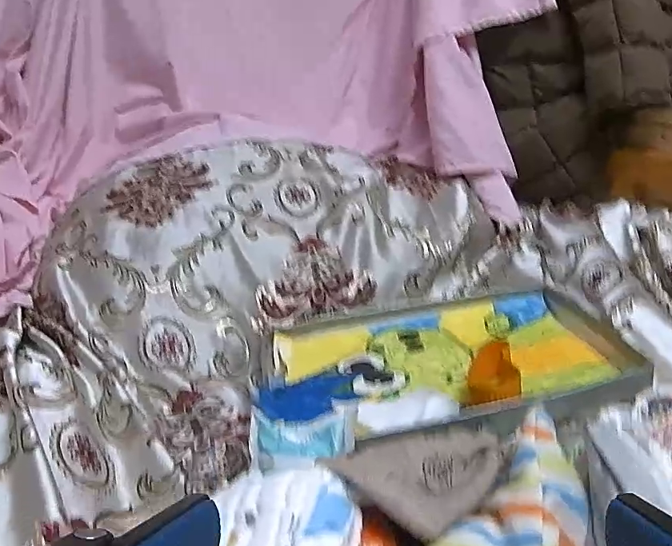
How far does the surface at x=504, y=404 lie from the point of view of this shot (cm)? 46.9 cm
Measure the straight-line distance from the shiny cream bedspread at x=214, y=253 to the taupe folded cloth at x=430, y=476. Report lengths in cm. 45.1 cm
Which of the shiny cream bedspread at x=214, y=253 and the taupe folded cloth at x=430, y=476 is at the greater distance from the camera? the shiny cream bedspread
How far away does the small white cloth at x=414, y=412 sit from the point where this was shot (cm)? 49.6 cm
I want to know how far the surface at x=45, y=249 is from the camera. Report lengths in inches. 31.5 in
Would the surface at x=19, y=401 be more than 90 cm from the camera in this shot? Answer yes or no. no
